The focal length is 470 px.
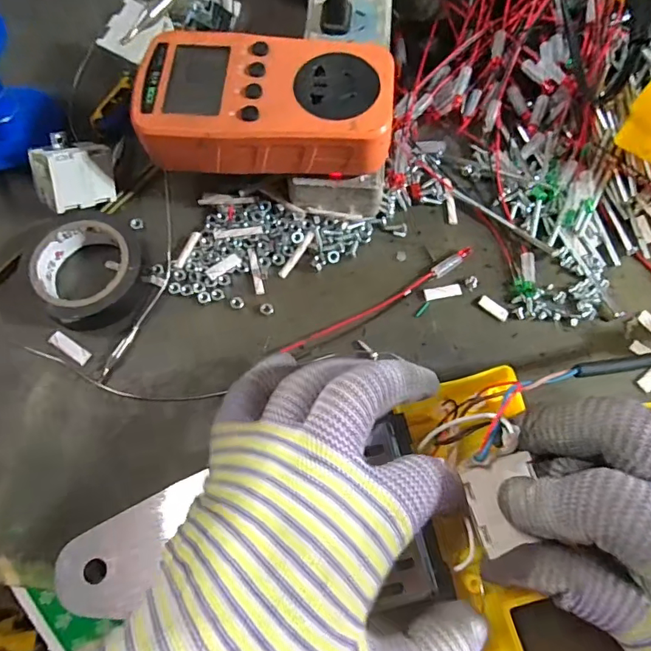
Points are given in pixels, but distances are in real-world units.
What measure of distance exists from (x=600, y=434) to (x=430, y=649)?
0.319ft

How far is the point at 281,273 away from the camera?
27.2 centimetres

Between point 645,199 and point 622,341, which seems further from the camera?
point 645,199

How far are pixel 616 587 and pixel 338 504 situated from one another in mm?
106

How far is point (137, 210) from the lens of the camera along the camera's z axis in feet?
0.936

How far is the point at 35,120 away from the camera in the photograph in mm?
299

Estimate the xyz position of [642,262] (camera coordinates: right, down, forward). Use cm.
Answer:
(19.0, -3.7, 28.2)

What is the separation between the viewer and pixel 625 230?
28.7cm

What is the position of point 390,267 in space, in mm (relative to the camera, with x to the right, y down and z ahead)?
(38, -34, 276)

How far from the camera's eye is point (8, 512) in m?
0.225

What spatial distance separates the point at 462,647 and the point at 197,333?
7.33 inches

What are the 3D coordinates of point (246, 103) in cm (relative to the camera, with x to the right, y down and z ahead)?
(-3.9, -10.8, 23.0)

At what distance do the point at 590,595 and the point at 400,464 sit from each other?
0.277ft

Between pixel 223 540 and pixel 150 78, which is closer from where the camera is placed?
pixel 223 540

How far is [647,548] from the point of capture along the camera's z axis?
0.138 meters

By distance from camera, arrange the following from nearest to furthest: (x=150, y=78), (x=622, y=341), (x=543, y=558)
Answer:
(x=543, y=558) < (x=150, y=78) < (x=622, y=341)

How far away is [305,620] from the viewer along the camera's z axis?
14.7cm

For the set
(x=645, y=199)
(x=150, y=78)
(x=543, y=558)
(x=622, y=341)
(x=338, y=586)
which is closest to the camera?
(x=338, y=586)

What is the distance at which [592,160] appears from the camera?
0.292m

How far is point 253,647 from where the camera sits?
0.481ft

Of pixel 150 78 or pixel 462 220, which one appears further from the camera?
pixel 462 220

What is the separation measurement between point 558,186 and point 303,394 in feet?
0.699
